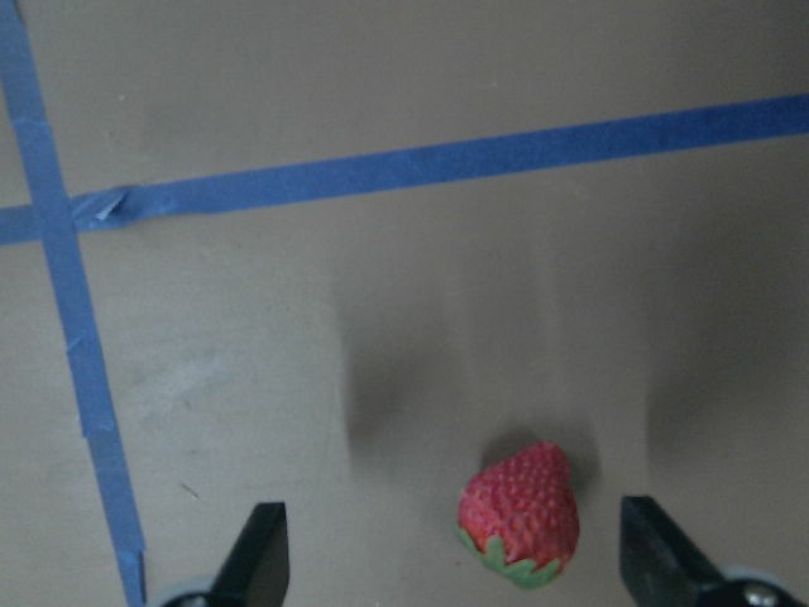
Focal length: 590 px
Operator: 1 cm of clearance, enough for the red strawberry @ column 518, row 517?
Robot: No
